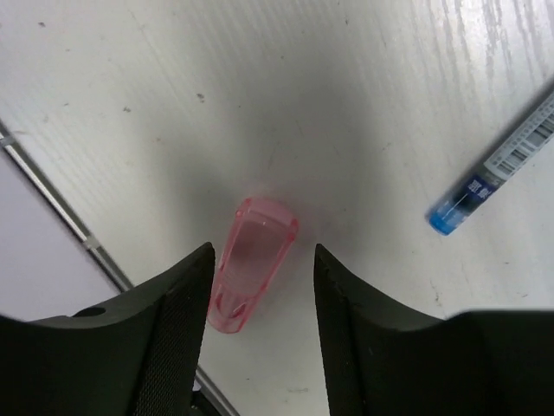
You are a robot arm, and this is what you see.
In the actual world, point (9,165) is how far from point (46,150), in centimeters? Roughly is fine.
3
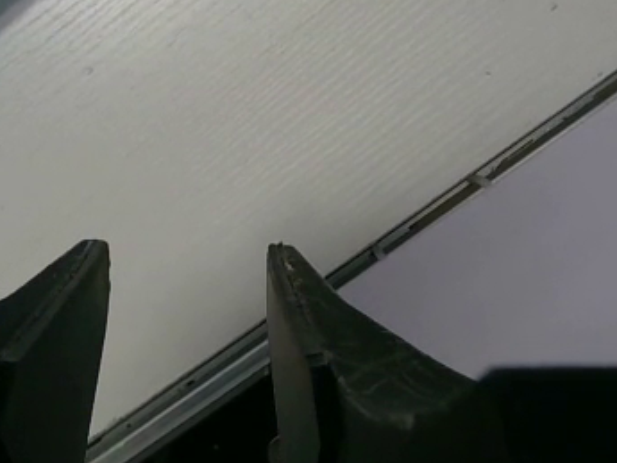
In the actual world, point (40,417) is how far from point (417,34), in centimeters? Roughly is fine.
24
